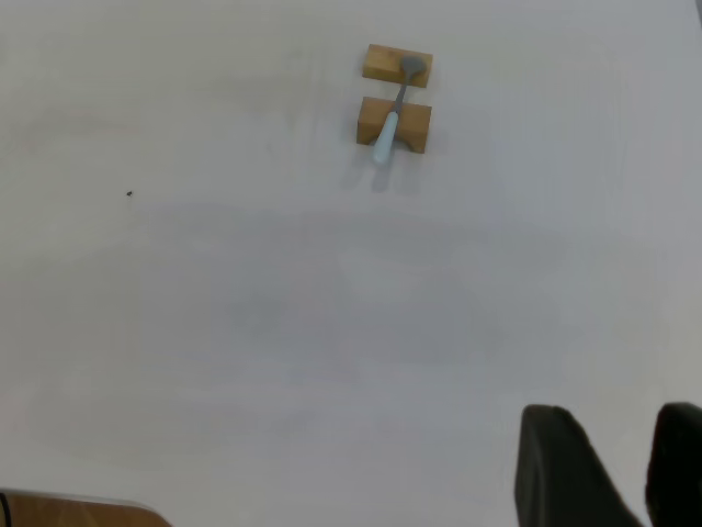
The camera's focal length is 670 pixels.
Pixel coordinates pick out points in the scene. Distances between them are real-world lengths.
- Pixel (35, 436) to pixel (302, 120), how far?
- approx 34.4 centimeters
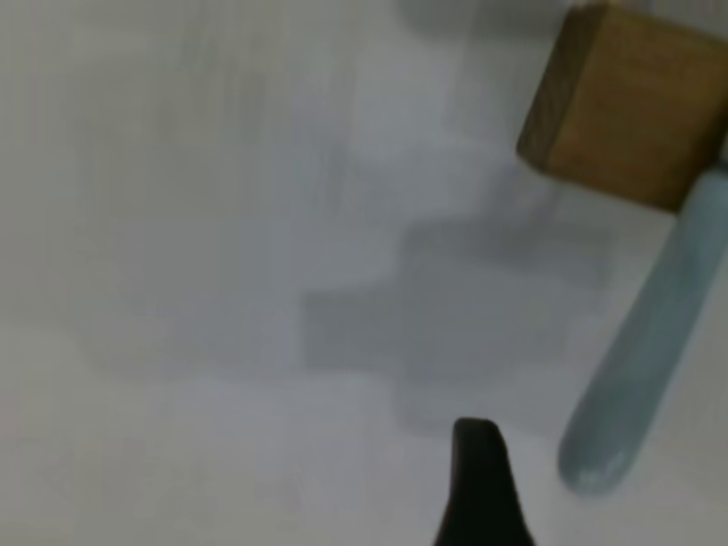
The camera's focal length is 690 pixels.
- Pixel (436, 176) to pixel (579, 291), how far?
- approx 4.8 centimeters
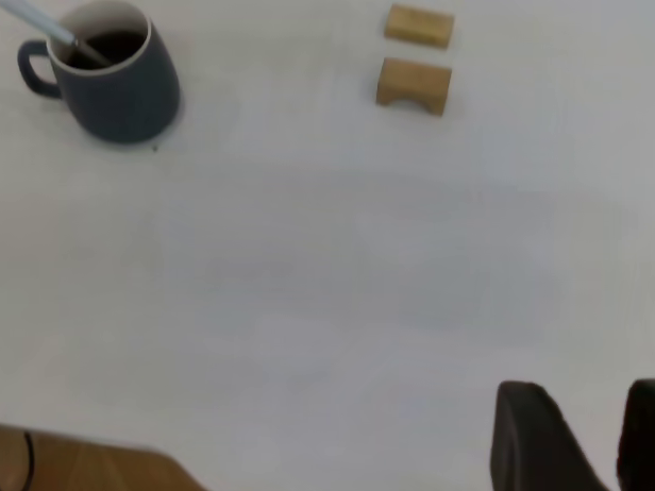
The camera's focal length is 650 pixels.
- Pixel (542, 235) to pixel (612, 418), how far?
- approx 15.3 centimeters
